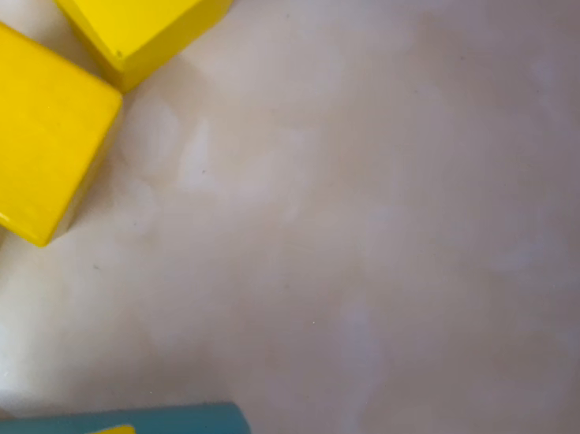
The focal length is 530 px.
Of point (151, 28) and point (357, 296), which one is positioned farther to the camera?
point (357, 296)

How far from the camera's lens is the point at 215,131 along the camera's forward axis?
0.12 m

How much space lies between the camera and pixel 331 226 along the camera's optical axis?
0.430ft

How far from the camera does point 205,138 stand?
12.2 centimetres

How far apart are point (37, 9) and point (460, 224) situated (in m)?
0.11

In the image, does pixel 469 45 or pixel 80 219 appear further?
pixel 469 45

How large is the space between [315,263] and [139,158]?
0.05m

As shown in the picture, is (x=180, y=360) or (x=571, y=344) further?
(x=571, y=344)

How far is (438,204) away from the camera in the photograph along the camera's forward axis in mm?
138

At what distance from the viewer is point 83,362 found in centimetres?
11.5

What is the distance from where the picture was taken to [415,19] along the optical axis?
0.14m

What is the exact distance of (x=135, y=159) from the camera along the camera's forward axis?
11.7 centimetres

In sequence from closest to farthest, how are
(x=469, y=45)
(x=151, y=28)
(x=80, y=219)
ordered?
(x=151, y=28)
(x=80, y=219)
(x=469, y=45)

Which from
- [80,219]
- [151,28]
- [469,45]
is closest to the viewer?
[151,28]

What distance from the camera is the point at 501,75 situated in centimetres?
14.2

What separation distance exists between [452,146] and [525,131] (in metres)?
0.02

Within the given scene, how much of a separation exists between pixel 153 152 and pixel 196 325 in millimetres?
38

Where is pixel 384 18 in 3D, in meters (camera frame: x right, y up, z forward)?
(0.019, 0.042, 0.134)

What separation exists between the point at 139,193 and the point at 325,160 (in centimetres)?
4.3

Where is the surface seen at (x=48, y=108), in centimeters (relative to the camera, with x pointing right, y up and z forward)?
(-4.1, 1.8, 8.5)

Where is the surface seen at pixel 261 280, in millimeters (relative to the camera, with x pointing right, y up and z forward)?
(-7, -13, 127)

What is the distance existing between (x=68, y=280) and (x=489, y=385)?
97 millimetres

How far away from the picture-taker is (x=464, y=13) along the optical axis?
0.456ft
